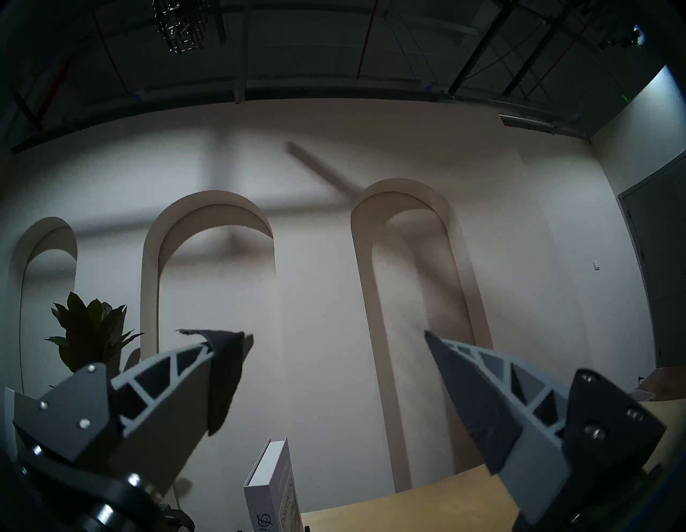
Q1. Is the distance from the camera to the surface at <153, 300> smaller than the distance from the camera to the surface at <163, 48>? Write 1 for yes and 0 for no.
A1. 1

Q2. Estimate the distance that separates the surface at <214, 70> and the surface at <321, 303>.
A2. ~11.8 feet.

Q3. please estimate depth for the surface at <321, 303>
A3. ~5.0 feet.

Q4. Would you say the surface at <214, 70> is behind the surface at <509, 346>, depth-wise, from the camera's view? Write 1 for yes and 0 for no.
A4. 1

